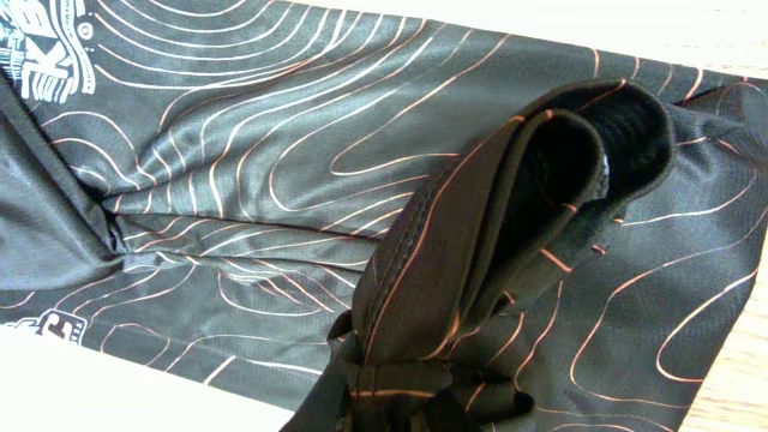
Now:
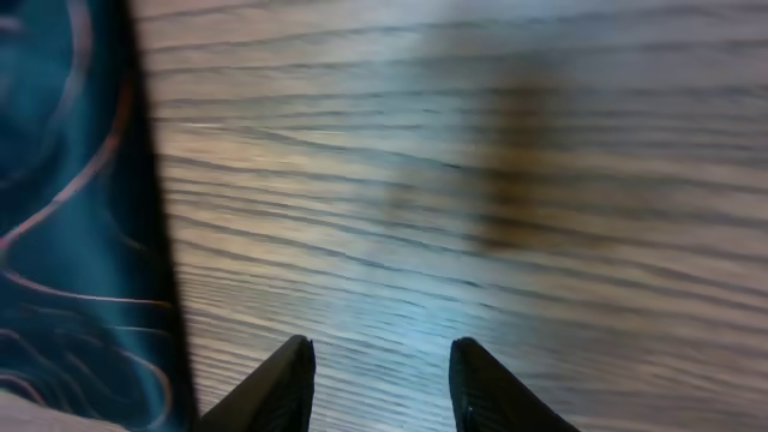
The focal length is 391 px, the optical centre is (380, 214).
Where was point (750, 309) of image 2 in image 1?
out of view
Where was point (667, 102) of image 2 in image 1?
out of view
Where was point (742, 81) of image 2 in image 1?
out of view
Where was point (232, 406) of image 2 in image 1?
on the gripper
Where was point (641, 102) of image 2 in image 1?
out of view
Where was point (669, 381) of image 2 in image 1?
out of view
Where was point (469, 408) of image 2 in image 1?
on the gripper
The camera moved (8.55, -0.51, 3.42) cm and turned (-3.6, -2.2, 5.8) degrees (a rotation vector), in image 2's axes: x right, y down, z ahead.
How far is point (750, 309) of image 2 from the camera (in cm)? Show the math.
In image 1: out of view, so can't triangulate
Depth ≈ 10.5 cm
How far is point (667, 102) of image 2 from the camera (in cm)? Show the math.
In image 1: out of view, so can't triangulate
Depth ≈ 9.4 cm
